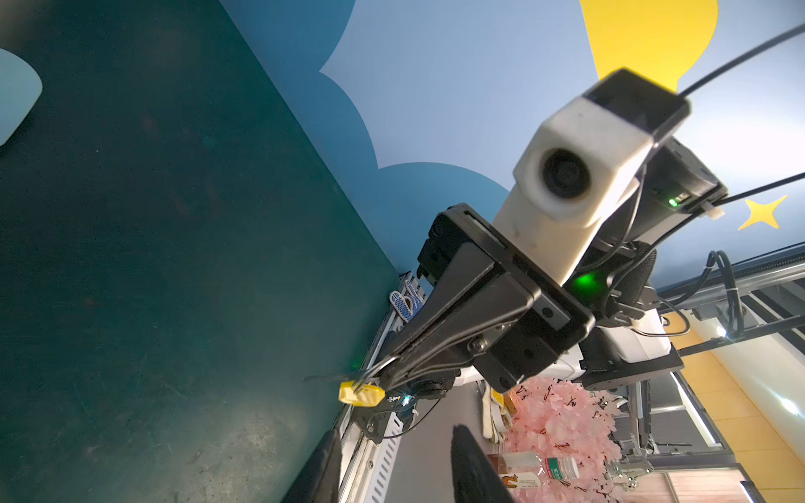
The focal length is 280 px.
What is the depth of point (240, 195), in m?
0.408
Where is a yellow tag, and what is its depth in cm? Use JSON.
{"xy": [370, 395], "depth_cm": 14.0}
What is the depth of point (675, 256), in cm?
57.3
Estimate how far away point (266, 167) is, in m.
0.469
